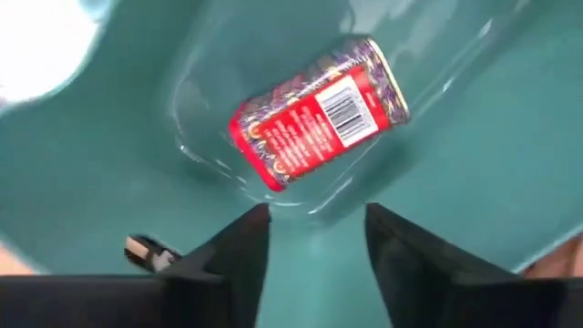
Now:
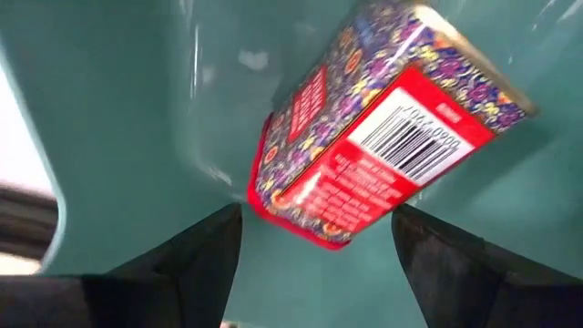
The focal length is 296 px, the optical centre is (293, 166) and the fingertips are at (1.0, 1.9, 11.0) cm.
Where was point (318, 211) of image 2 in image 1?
[276, 147]
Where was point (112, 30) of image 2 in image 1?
out of view
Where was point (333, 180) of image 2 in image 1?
[295, 124]
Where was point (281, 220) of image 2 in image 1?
[249, 147]
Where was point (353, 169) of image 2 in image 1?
[310, 120]
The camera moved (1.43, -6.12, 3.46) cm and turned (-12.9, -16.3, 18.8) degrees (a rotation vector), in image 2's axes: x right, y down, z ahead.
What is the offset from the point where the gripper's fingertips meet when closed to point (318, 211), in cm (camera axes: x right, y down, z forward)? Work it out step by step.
Same point in image 1: (276, 147)
Lens distortion: small
Without the rotation = (276, 147) rotated by (12.9, 16.3, -18.8) degrees = (344, 70)
Shift in y = 70 - 211 = -141 px
Pixels from centre = 70 - 166 = -96 px
Depth = (focal length * move down - pixels from centre * move ahead) / shift = (296 * (-6.12) - (-96) * 3.46) / (-141) = (-1811.52 - (-332.16)) / (-141) = -1479.36 / (-141) = 10.5 cm
Right of the camera = (x - centre x) * depth / focal length = (318 - 293) * 10.5 / 296 = 0.9 cm
Down from the camera = (y - centre y) * depth / focal length = (211 - 166) * 10.5 / 296 = 1.6 cm
Offset = (right, down, depth) - fingertips = (0.9, 1.6, 10.5) - (1.0, 1.9, 11.0) = (-0.1, -0.3, -0.5) cm
Would the fingertips close on that exact spot? yes
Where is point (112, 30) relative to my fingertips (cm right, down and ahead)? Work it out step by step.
Same point in image 1: out of view, so can't triangulate
Depth by eye ~ 10.0 cm
Right of the camera = (x - centre x) * depth / focal length = (112 - 293) * 10.0 / 296 = -6.1 cm
Down from the camera = (y - centre y) * depth / focal length = (30 - 166) * 10.0 / 296 = -4.6 cm
Offset = (right, down, depth) - fingertips = (-6.1, -4.6, 10.0) - (1.0, 1.9, 11.0) = (-7.1, -6.5, -1.0) cm
Would the fingertips close on that exact spot? no
